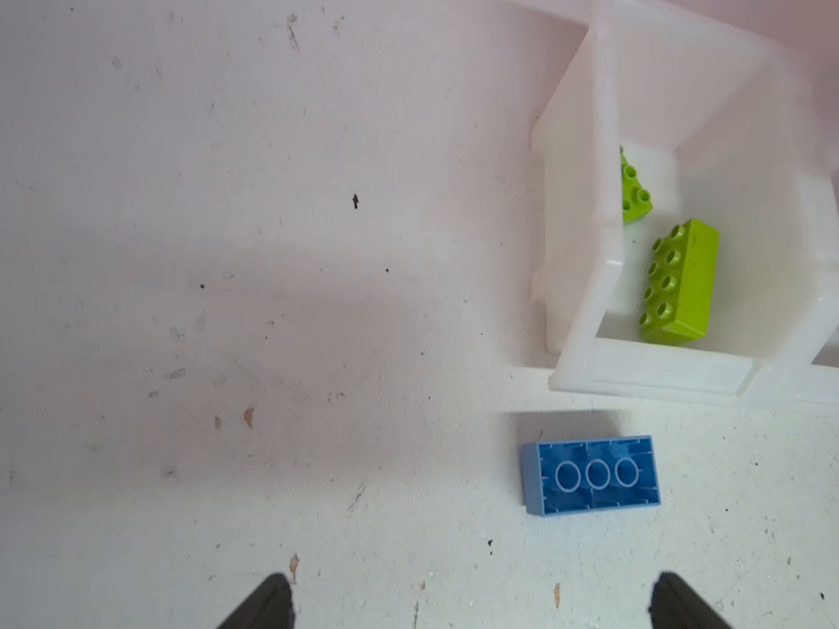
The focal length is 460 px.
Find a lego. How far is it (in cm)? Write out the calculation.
Location: (591, 474)
Edges: (521, 481), (656, 468)
Size in the image = sqrt((656 - 521)**2 + (481 - 468)**2) = 136 px
Real size ~ 7.0 cm
Distance from the camera = focal length * real size / size in the image = 460 * 7.0 / 136 = 23.7 cm
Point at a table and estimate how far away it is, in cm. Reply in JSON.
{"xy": [100, 241], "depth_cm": 20.3}
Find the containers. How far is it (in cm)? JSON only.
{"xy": [655, 376], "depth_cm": 22.3}
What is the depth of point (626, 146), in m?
0.303
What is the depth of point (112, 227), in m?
0.206
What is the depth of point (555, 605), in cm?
22.0
